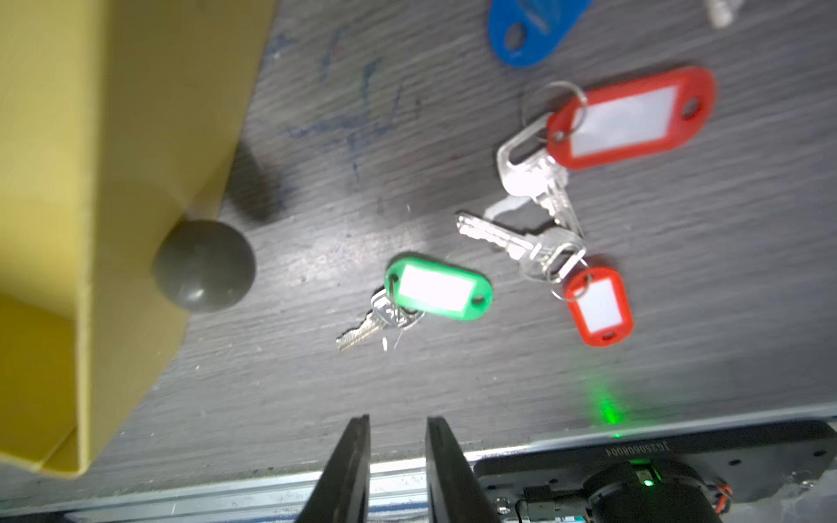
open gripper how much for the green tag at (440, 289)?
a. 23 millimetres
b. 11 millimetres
a.
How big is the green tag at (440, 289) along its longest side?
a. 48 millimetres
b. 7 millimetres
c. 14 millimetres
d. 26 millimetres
a.
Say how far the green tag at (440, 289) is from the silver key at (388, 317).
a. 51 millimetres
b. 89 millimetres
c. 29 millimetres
c.
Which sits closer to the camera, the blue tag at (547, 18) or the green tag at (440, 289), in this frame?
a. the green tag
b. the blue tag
b.
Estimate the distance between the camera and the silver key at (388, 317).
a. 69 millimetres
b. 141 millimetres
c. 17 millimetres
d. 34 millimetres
b.
